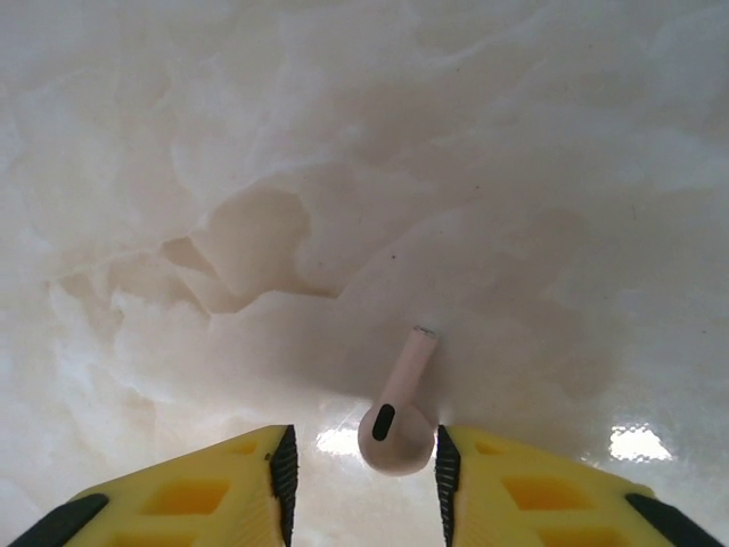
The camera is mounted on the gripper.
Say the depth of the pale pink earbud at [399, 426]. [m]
roughly 0.096 m
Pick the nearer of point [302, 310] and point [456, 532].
point [456, 532]
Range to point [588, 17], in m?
roughly 0.076 m
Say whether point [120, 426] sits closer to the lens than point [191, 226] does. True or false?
false
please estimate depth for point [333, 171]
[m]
roughly 0.094 m
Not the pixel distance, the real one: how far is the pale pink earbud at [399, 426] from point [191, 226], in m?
roughly 0.067 m
